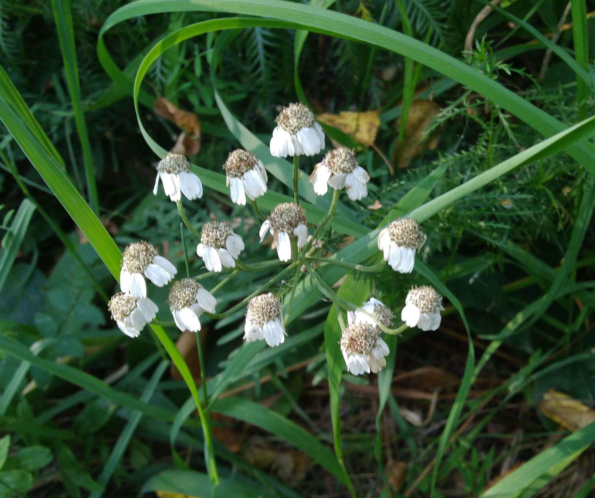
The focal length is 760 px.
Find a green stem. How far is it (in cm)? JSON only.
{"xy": [349, 265], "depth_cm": 17.5}
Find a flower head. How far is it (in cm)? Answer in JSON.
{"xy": [340, 173], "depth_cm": 17.4}
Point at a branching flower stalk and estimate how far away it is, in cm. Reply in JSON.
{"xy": [287, 249], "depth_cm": 17.2}
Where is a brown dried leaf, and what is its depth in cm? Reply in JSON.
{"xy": [417, 132], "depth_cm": 25.6}
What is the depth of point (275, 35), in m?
0.248
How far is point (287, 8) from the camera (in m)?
0.182
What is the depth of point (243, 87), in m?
0.263
